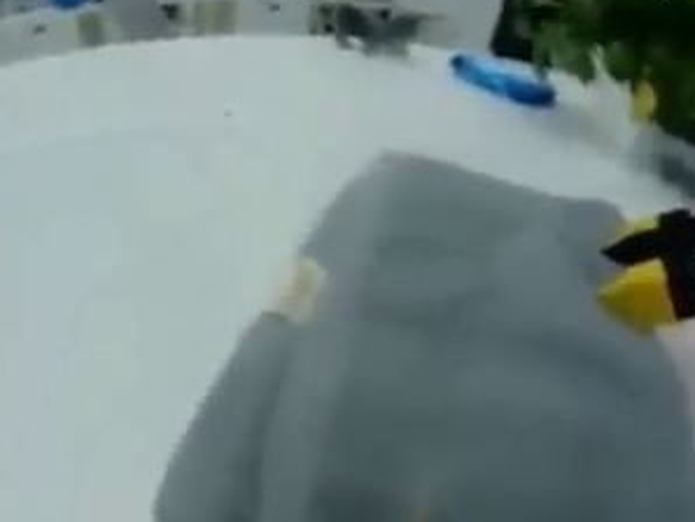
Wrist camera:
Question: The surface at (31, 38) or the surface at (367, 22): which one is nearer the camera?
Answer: The surface at (367, 22).

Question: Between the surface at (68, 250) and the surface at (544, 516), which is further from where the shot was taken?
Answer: The surface at (68, 250).

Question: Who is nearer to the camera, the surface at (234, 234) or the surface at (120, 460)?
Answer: The surface at (120, 460).

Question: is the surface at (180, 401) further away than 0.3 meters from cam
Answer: No.

